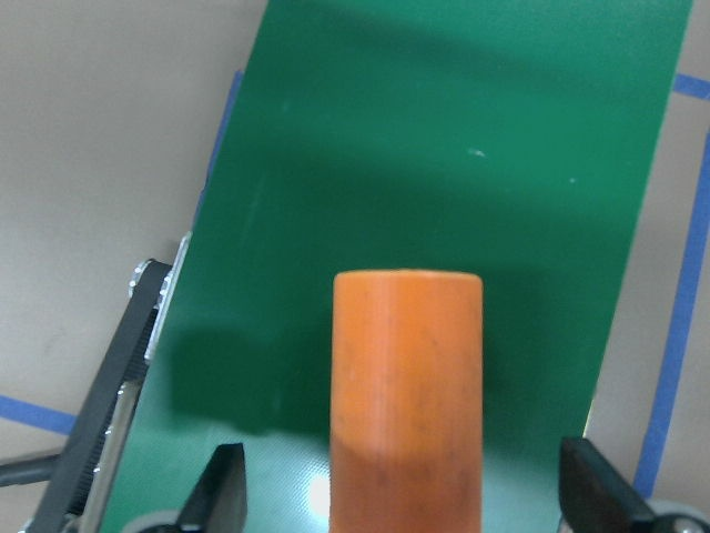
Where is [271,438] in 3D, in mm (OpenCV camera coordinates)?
(-29, 57, 174)

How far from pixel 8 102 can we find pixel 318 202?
188 millimetres

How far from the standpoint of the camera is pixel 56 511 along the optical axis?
0.179 metres

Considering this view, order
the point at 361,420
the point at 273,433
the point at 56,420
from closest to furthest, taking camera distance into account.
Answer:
the point at 361,420 < the point at 273,433 < the point at 56,420

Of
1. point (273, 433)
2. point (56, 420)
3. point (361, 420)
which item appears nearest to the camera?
point (361, 420)

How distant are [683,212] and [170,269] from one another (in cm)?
24.6

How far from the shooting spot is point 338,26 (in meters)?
0.184

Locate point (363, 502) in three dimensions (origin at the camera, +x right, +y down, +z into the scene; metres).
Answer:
(0.001, 0.061, 0.135)

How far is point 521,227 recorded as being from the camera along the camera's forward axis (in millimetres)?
178

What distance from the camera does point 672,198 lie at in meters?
0.256

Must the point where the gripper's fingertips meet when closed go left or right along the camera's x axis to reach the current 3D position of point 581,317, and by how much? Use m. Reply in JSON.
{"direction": "right", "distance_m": 0.064}

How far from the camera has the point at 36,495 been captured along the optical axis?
0.245 metres

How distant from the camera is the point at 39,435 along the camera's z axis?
24.6cm

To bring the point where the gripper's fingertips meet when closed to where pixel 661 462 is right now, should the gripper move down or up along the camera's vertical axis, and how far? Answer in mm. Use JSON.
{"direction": "down", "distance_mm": 36}

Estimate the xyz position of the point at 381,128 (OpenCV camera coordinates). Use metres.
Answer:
(0.008, -0.049, 0.181)

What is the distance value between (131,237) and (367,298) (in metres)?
0.161

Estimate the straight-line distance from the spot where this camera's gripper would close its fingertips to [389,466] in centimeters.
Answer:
2.8

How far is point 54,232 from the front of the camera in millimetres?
252

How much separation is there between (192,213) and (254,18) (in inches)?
4.10

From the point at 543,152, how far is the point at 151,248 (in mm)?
184

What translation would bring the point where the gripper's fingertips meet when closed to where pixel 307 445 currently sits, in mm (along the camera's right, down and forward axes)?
(-29, 2, 13)

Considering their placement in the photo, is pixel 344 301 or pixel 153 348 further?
pixel 153 348

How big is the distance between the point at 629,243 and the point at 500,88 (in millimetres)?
70

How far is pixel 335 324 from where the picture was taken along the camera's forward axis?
6.02 inches

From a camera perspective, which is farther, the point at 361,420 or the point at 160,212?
the point at 160,212

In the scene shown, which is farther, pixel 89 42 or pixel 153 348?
pixel 89 42

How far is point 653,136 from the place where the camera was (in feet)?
0.591
